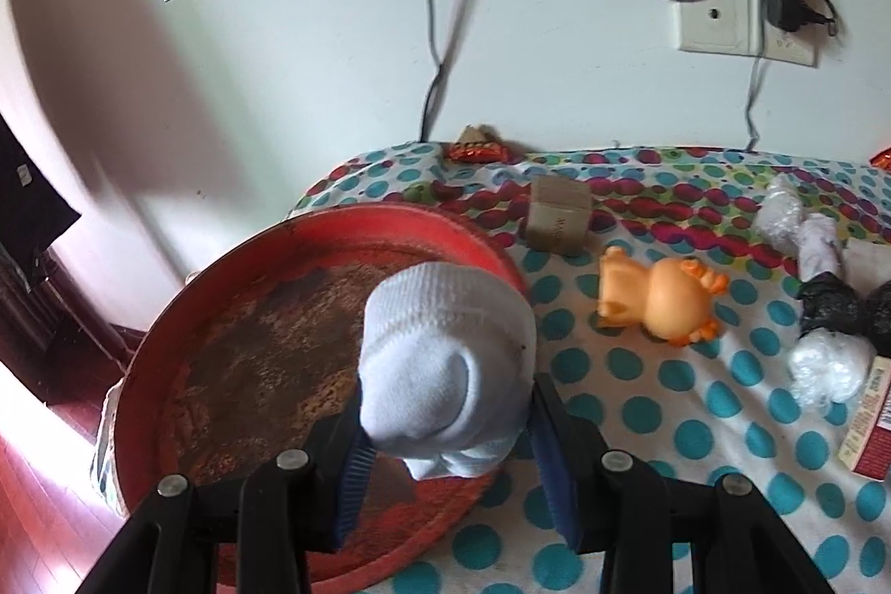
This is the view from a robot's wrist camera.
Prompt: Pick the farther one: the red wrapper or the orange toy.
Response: The red wrapper

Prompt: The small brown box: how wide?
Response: ~4.7 centimeters

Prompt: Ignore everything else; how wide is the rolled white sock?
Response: ~4.4 centimeters

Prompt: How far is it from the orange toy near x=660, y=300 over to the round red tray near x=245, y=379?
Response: ~30.0 centimeters

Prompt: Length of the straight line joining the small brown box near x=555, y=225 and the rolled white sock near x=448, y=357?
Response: ~23.0 centimeters

